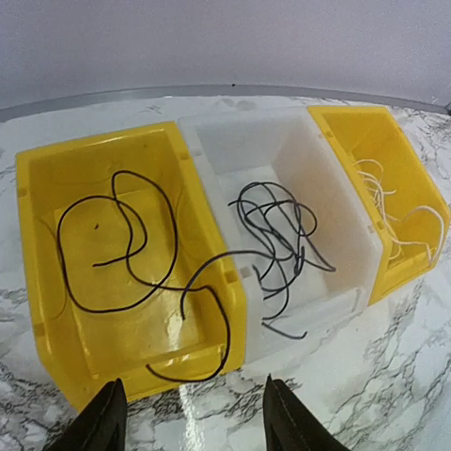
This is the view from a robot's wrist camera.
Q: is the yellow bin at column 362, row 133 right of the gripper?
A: Yes
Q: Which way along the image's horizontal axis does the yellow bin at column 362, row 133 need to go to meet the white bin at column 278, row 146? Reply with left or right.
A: Left
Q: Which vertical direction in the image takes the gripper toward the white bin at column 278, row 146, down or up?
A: Up
